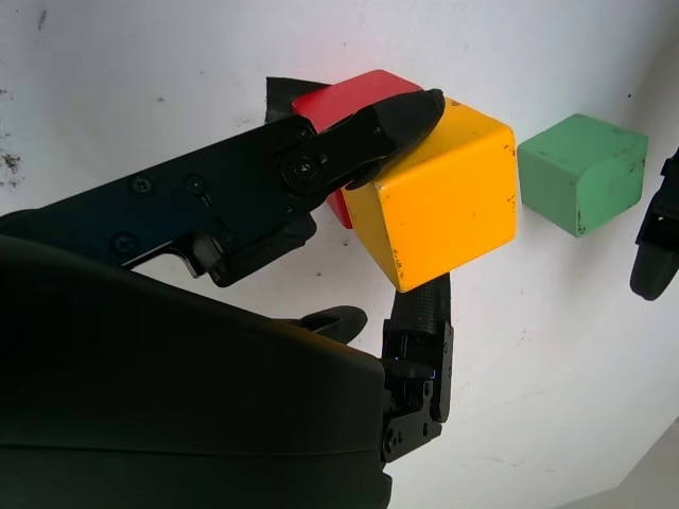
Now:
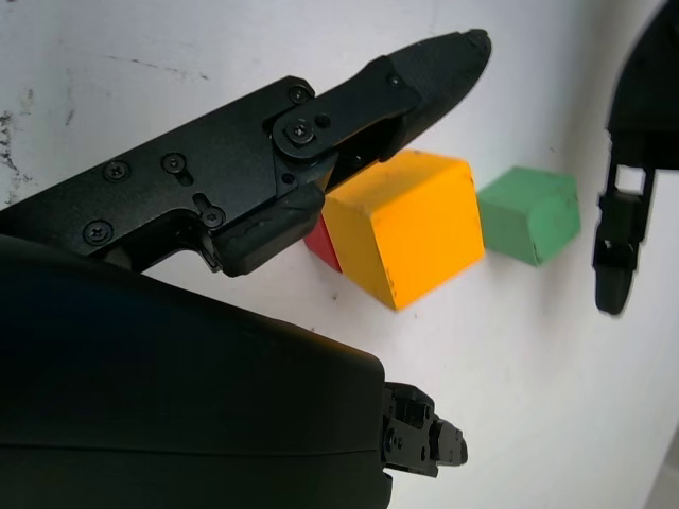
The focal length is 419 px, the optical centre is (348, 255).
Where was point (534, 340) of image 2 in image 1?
[559, 303]
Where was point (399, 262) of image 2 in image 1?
[409, 242]
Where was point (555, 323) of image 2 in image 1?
[587, 288]
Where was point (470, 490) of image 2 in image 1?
[467, 431]
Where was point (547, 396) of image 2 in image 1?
[563, 356]
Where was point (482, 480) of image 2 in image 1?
[480, 424]
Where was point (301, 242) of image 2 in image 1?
hidden
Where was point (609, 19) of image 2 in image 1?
out of view
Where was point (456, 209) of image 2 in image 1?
[488, 185]
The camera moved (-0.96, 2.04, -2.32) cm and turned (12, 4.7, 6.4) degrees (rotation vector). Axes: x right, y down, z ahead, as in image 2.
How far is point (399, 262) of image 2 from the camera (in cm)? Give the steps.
Same point in image 1: (409, 242)
Lens distortion: small
With the camera's turn undone = (409, 242) rotated by (-12, -4.7, -6.4) degrees = (378, 325)
Parallax in y = 325 − 262 = 63 px
Pixels from centre = 325 − 255 = 70 px
Depth = (focal length × move down − pixels from centre × move ahead) ÷ parallax = (419 × 2.04 − 70 × (-2.32)) ÷ 63 = (854.76 − (-162.4)) ÷ 63 = 1017.16 ÷ 63 = 16.1 cm
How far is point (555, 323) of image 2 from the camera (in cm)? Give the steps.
Same point in image 1: (587, 288)
Lens distortion: small
With the camera's turn undone = (587, 288) rotated by (-12, -4.7, -6.4) degrees = (557, 350)
Parallax in y = 350 − 323 = 27 px
Pixels from centre = 350 − 255 = 95 px
Depth = (focal length × move down − pixels from centre × move ahead) ÷ parallax = (419 × 2.04 − 95 × (-2.32)) ÷ 27 = (854.76 − (-220.4)) ÷ 27 = 1075.16 ÷ 27 = 39.8 cm
